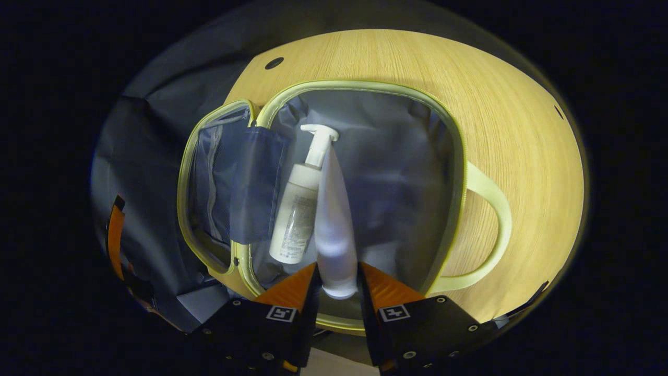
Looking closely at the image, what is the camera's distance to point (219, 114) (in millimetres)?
208

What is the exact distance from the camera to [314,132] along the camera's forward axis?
7.00 inches

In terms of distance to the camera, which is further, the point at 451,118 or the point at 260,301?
the point at 451,118

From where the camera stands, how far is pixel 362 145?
18.8cm

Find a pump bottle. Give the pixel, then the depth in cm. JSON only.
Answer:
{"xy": [298, 208], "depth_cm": 16.8}

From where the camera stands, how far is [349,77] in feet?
0.75

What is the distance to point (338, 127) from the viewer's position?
0.20 metres

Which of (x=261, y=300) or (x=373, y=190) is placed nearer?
(x=261, y=300)

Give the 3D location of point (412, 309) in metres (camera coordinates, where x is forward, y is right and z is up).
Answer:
(0.058, 0.039, -0.068)

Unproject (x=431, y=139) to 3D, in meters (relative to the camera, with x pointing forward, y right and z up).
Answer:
(0.147, 0.102, 0.064)

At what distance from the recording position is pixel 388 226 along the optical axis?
0.572 ft

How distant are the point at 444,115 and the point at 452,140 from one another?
2.6cm

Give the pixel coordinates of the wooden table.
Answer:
[511,130]

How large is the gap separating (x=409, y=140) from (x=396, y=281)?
158 millimetres

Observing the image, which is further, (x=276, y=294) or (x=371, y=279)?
(x=371, y=279)

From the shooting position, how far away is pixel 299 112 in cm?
18.8

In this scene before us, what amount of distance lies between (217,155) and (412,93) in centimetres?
28.9

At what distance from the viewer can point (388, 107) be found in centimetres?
15.2

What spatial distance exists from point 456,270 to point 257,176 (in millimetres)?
294
